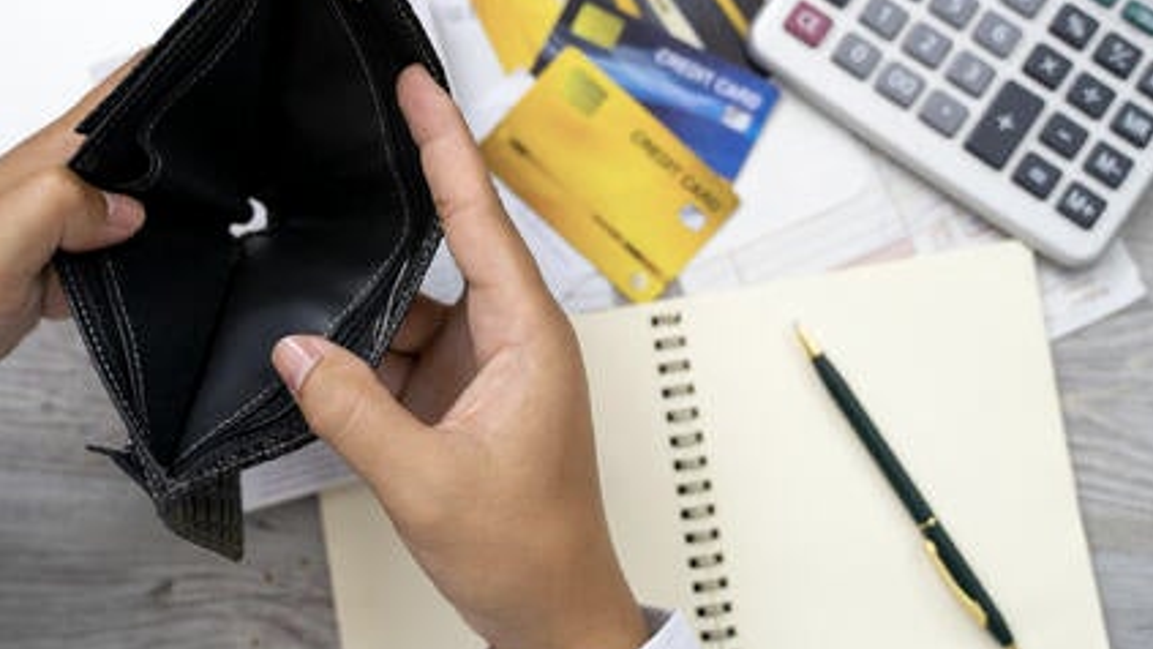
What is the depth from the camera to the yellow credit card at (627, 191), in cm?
64.7
